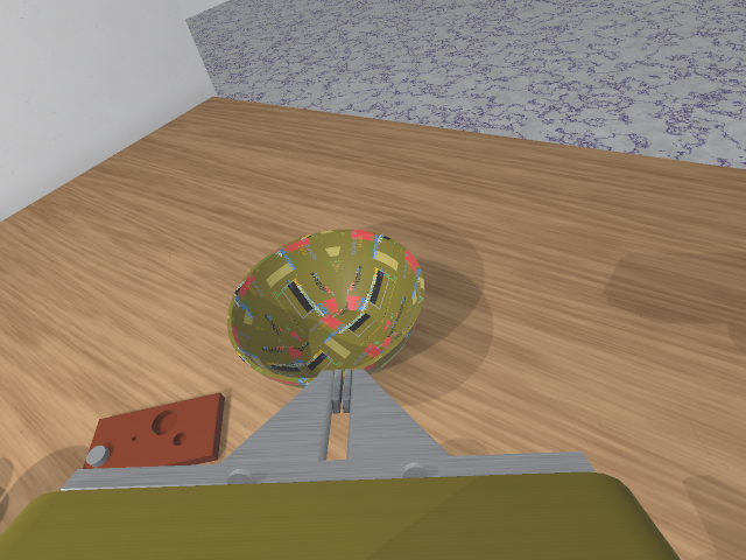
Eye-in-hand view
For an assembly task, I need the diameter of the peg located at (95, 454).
1.6 centimetres.
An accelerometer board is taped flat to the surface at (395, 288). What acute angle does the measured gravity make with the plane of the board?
32°.
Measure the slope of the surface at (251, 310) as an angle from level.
66°.
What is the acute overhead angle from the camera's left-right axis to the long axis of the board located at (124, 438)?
9°.
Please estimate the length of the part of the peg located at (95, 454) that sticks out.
0.6 centimetres.
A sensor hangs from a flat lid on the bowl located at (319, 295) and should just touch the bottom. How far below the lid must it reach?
7.1 centimetres.
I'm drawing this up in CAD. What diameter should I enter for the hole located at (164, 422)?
2.3 centimetres.
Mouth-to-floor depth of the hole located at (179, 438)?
0.6 centimetres.
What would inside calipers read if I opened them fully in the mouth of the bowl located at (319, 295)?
16.3 centimetres.
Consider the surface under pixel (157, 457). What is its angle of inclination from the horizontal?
0°.
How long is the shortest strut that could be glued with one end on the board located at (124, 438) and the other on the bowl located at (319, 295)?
5.8 centimetres.
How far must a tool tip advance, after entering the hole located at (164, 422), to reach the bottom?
0.7 centimetres.
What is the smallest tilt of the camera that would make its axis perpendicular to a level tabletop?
45°.
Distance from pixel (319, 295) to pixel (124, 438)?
21.4 centimetres.
